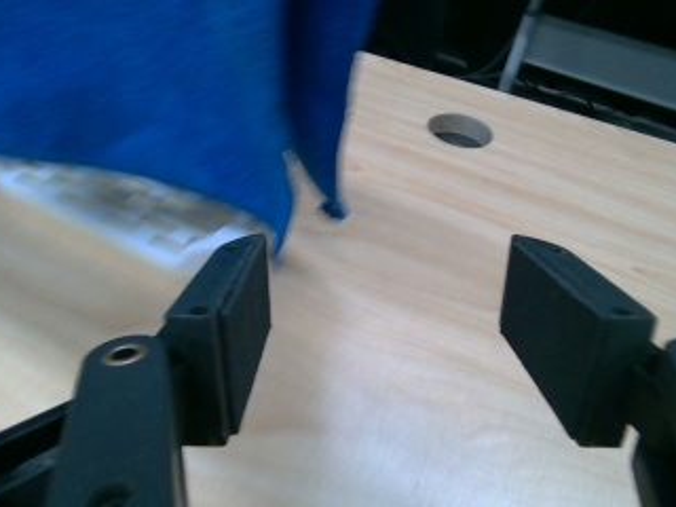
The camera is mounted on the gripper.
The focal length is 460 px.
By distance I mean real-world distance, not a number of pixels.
Report the point-to-point distance between point (x=64, y=199) and point (x=136, y=303).
Answer: 2.9 in
Tell me how far into the scene point (x=444, y=172) sits, measured from the camera.
Answer: 12.0 in
Tell me how far into the scene point (x=368, y=243) sits, measured from the camera.
Answer: 9.9 in
Is point (x=64, y=199) more than 5 in from where the picture was taken? (Y/N)
Answer: Y
How long would a straight line from point (x=368, y=243) to point (x=170, y=345) be?
Answer: 7.3 in
Find the depth of point (x=170, y=345).
Answer: 2.8 in
Are the camera and point (x=136, y=303) more than 3 in apart? (Y/N)
Answer: Y
